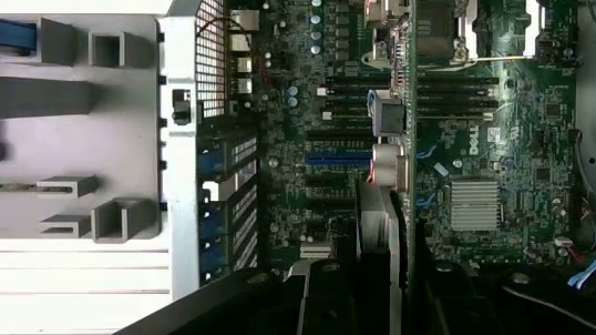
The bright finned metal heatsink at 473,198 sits 15.3 inches from the camera.
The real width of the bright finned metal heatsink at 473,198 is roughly 1.6 inches.
